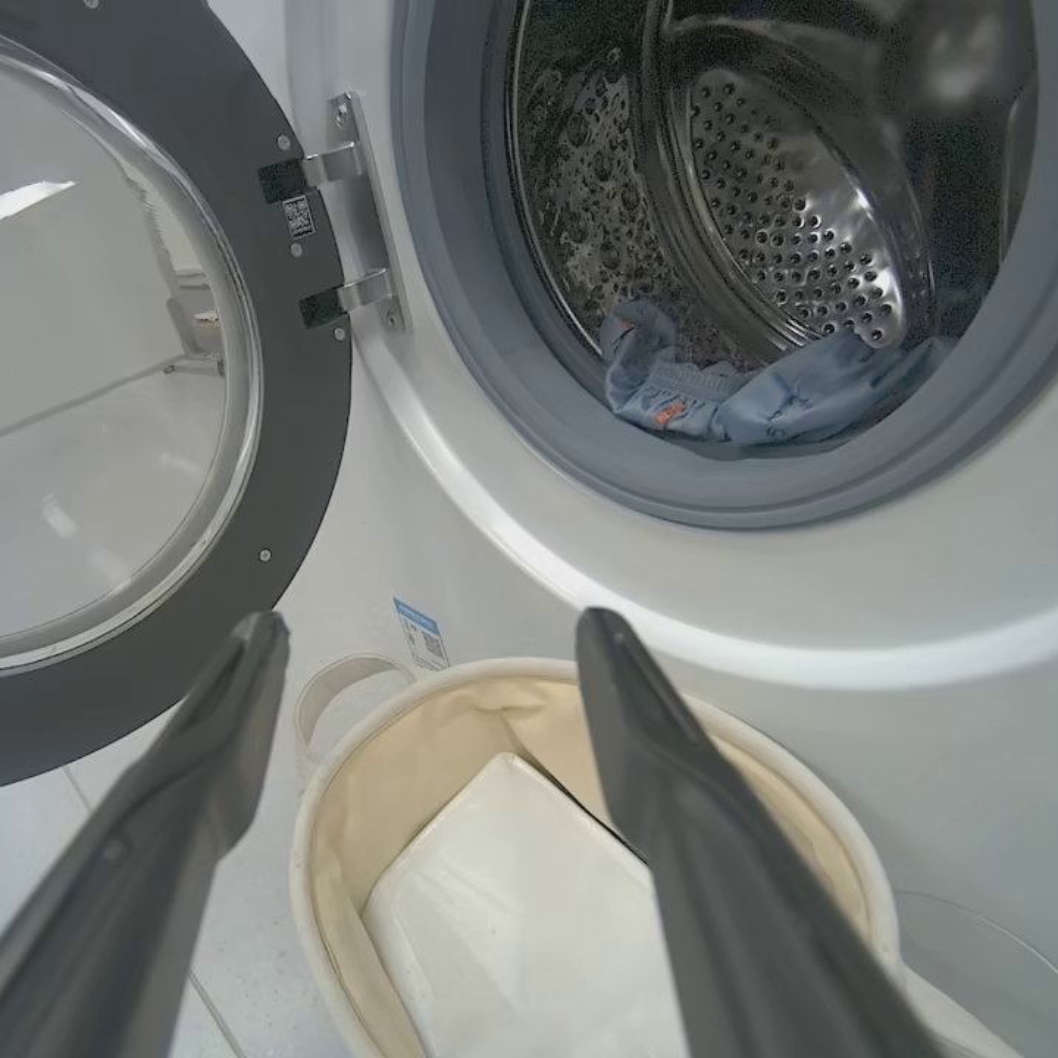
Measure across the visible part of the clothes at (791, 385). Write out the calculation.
Real size ≈ 15.9 cm
Edge pixels: (607, 363), (892, 398)
Apparent size = √((892 − 607)² + (398 − 363)²) = 287 px
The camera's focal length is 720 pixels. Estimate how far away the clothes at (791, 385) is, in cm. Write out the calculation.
Depth = focal length × real size ÷ apparent size = 720 × 15.9 ÷ 287 = 39.9 cm
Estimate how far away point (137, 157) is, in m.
0.37
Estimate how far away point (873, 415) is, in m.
0.35
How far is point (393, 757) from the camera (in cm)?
45.9
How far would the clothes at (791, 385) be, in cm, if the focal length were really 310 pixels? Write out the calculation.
Depth = focal length × real size ÷ apparent size = 310 × 15.9 ÷ 287 = 17.2 cm
